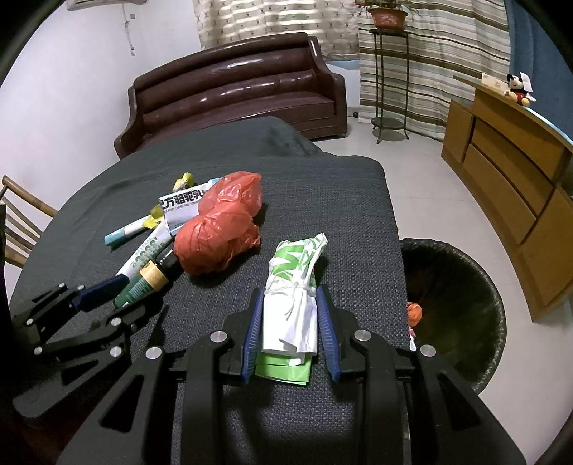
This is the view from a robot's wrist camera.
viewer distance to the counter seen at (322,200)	20cm
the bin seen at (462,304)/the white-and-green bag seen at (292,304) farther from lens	the bin
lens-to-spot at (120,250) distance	20cm
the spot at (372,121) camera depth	151cm
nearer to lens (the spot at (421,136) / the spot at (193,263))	the spot at (193,263)
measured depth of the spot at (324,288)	11cm
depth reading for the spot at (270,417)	9cm
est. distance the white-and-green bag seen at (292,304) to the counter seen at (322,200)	12cm
